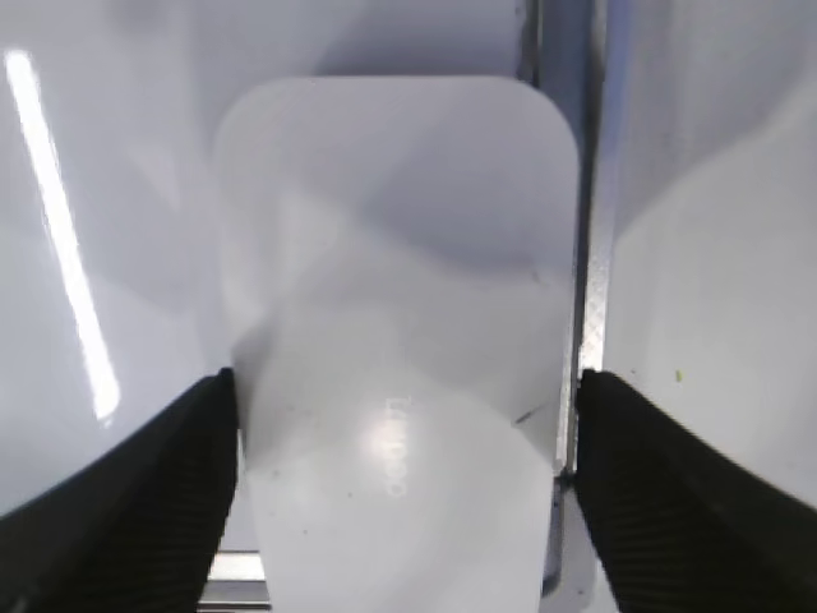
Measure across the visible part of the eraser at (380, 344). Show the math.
Real size ~ 6.1 cm
Endpoints: (234, 344), (562, 344)
Apparent size = 562 - 234 = 328 px
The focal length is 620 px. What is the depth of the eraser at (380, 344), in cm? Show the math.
Depth = focal length * real size / apparent size = 620 * 6.1 / 328 = 11.5 cm
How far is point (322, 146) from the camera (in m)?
0.107
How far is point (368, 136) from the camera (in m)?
0.107
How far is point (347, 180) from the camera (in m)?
0.109
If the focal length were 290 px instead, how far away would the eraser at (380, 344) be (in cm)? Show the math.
Depth = focal length * real size / apparent size = 290 * 6.1 / 328 = 5.4 cm
